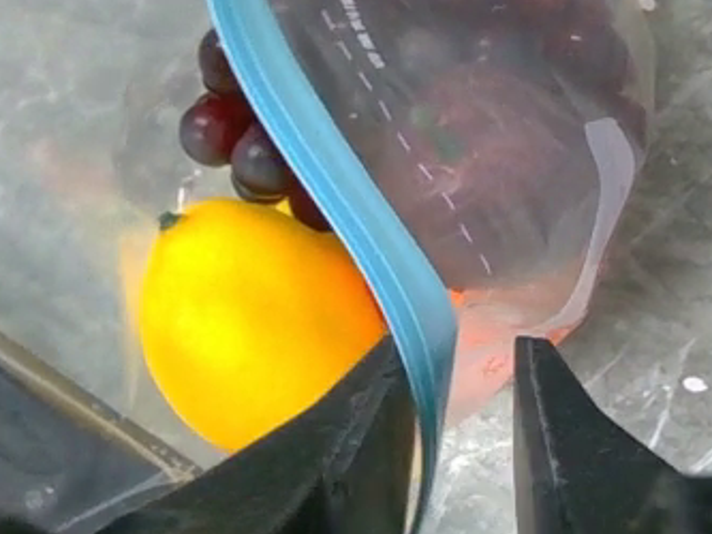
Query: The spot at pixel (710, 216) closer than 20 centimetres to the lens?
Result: No.
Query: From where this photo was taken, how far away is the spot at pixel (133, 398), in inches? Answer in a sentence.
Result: Along the camera's viewing axis, the spot at pixel (133, 398) is 17.6 inches out.
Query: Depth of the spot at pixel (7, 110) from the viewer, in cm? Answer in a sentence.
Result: The distance from the camera to the spot at pixel (7, 110) is 48.2 centimetres.
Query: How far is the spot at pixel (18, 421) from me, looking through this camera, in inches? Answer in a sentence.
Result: From the lens, the spot at pixel (18, 421) is about 18.4 inches away.
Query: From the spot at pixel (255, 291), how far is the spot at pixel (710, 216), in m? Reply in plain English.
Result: Straight-line distance, the spot at pixel (255, 291) to the spot at pixel (710, 216): 0.171 metres.
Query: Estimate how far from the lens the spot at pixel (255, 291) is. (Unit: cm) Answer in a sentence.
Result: The spot at pixel (255, 291) sits 24.9 centimetres from the camera.
